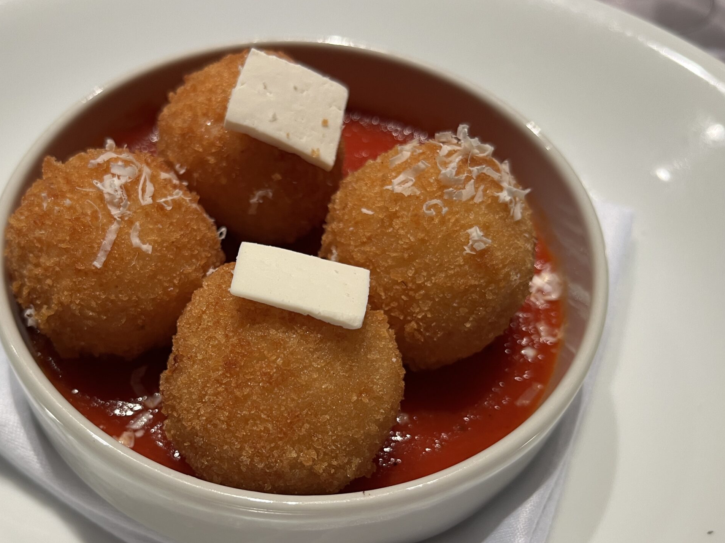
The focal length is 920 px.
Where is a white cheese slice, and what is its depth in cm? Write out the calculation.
Location: (302, 284)
Opposite edges: (234, 266), (367, 302)
Size in the image = sqrt((367 - 234)**2 + (302 - 266)**2) = 138 px
Real size ~ 2.7 cm
Depth = focal length * real size / size in the image = 920 * 2.7 / 138 = 18.0 cm
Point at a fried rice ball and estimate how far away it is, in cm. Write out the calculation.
Location: (278, 393)
Opposite edges: (168, 368), (394, 420)
Size in the image = sqrt((394 - 168)**2 + (420 - 368)**2) = 232 px
Real size ~ 4.5 cm
Depth = focal length * real size / size in the image = 920 * 4.5 / 232 = 17.8 cm
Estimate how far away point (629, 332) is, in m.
0.234
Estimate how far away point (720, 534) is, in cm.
20.0
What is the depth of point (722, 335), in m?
0.231
